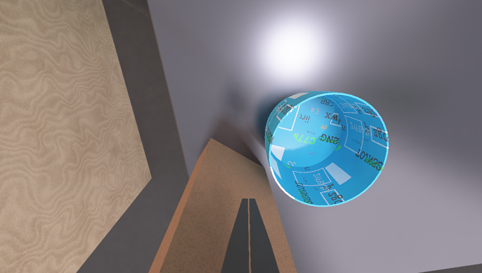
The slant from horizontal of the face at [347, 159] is 84 deg.
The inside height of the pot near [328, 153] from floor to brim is 9 centimetres.
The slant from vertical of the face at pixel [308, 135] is 90 deg.
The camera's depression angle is 75 deg.
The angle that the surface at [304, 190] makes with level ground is 88 deg.
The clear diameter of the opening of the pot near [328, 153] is 12 centimetres.
